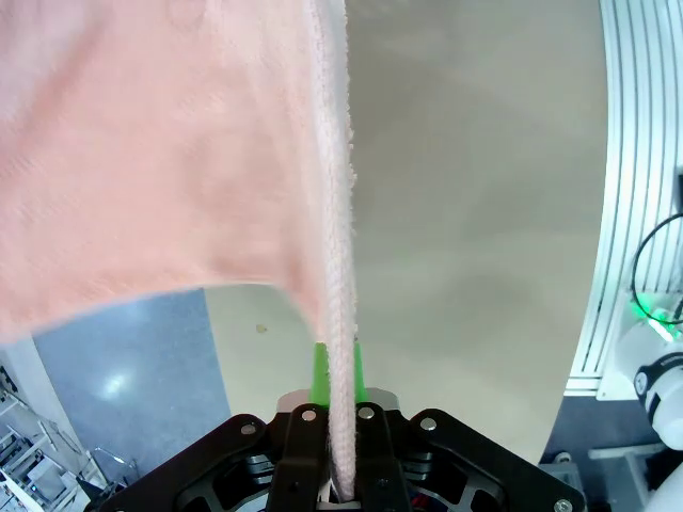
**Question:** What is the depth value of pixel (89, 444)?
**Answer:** Around 277.3 cm.

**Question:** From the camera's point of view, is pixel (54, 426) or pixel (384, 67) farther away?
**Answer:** Pixel (54, 426) lies farther out.

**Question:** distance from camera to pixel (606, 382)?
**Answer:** Close to 62.6 cm.

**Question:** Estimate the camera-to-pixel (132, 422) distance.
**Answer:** That's 237.9 cm.

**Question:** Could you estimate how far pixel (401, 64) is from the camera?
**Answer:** Somewhere near 43.5 cm.

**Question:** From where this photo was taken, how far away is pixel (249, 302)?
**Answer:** It's about 61.1 cm away.

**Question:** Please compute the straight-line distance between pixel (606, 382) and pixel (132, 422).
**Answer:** About 285.9 cm.

